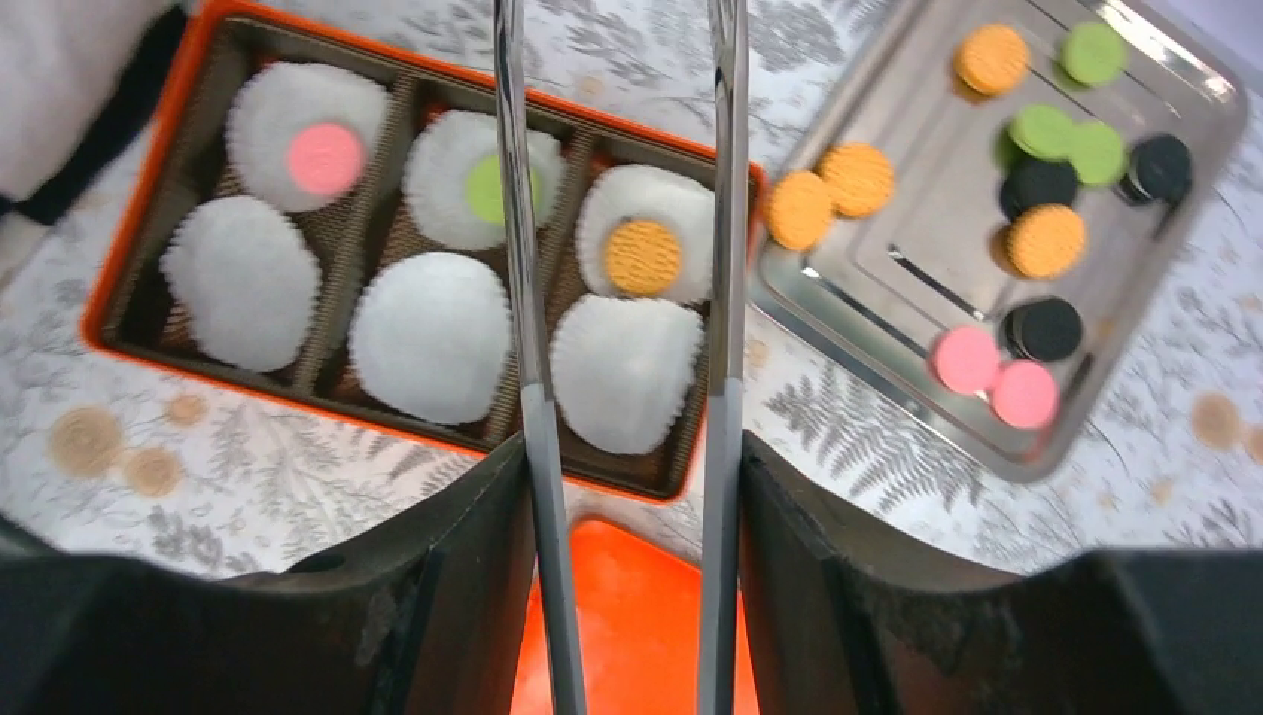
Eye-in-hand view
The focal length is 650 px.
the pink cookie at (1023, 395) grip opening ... 0.04 metres.
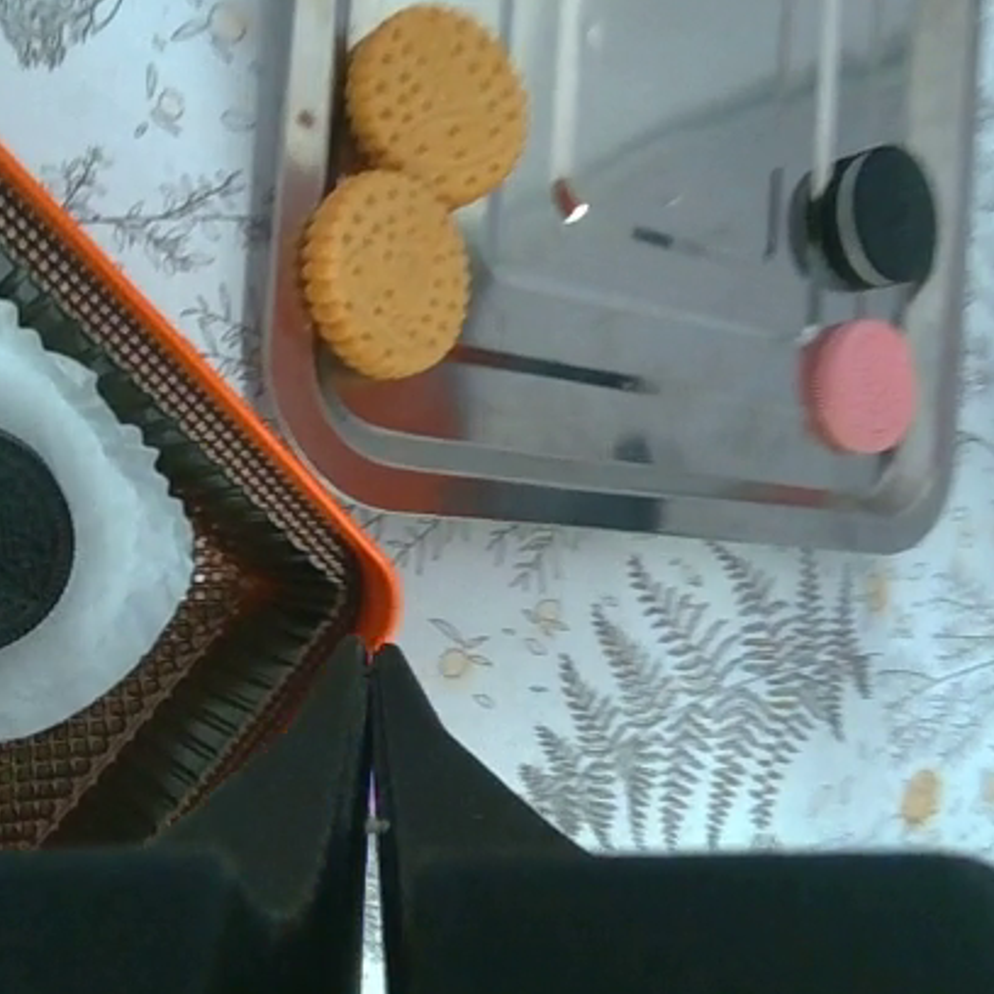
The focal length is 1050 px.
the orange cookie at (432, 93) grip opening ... 0.05 metres.
